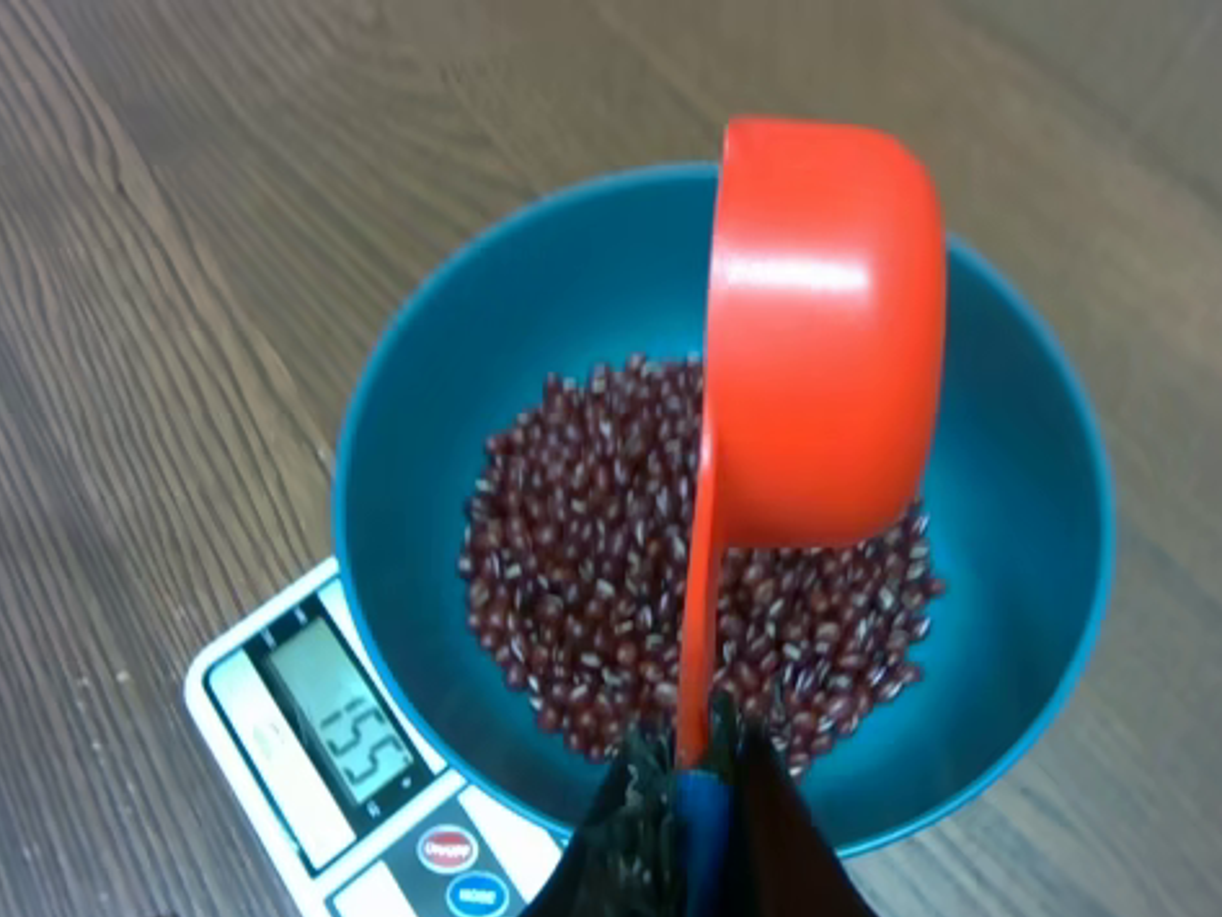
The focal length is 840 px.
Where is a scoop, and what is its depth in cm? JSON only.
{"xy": [828, 249], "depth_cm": 9.9}
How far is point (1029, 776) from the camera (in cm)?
25.4
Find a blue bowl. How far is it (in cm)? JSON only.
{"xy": [569, 293], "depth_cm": 23.2}
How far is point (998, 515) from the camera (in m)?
0.218
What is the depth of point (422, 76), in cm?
37.7
